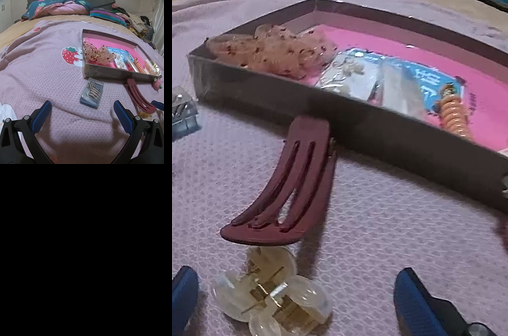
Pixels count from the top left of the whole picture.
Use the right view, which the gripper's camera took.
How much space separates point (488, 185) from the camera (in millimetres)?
150

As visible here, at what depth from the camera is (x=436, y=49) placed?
0.317 m

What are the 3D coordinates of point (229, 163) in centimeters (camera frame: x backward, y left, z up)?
(-16.0, 6.4, 0.3)

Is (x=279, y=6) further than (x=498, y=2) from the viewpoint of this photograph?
No

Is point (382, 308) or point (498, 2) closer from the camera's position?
point (382, 308)

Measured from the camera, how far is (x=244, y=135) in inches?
7.03

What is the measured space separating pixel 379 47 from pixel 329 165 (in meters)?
0.214

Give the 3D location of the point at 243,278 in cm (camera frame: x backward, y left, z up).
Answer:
(-9.9, 3.6, -4.2)

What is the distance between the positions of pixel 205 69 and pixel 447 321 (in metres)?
0.207

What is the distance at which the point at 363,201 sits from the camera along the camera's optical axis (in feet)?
0.492

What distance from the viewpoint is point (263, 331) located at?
9.0cm

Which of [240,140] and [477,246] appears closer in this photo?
[477,246]

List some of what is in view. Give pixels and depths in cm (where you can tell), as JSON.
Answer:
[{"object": "maroon hair clip", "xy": [285, 188], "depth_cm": 13.3}, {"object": "shallow box", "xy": [393, 123], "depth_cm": 15.3}, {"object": "coiled orange tie", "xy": [454, 113]}]

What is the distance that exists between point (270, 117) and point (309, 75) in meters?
0.069

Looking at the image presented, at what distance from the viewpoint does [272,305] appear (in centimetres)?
9.4

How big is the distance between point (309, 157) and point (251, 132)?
0.172 feet

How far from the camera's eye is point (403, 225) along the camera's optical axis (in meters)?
0.142

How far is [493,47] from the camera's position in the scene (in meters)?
0.288
